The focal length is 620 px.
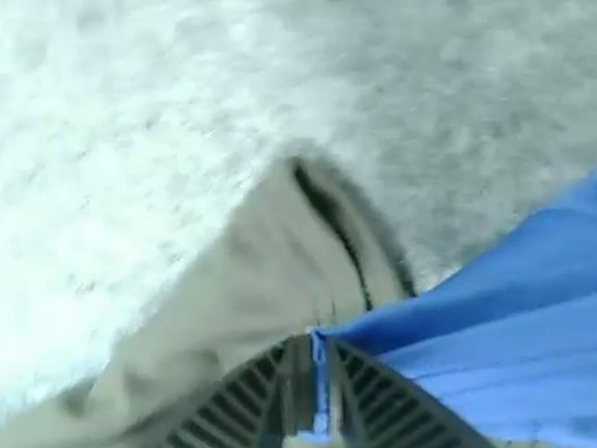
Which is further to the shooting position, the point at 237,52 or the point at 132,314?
the point at 132,314

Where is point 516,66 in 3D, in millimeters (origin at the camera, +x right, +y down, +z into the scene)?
(63, -45, 175)

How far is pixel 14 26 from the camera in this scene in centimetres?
20.6

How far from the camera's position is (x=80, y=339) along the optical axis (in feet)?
0.75

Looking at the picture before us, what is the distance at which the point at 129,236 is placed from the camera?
21.5 centimetres

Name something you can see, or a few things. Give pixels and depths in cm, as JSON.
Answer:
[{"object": "grey-green cloth", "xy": [259, 265], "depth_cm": 19.5}]

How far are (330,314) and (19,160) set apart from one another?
116mm

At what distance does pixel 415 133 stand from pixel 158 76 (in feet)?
0.27

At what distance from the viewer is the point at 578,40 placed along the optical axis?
6.69 inches

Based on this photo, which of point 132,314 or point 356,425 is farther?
point 132,314

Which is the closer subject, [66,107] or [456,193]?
[456,193]

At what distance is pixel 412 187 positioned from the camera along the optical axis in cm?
18.9

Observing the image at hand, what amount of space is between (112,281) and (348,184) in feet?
0.30

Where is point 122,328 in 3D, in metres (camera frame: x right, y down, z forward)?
(-0.062, 0.037, 0.224)

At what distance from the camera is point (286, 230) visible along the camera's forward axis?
0.621 ft

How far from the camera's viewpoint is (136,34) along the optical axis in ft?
0.65

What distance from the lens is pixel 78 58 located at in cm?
20.4

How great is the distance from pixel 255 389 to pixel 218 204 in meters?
0.10
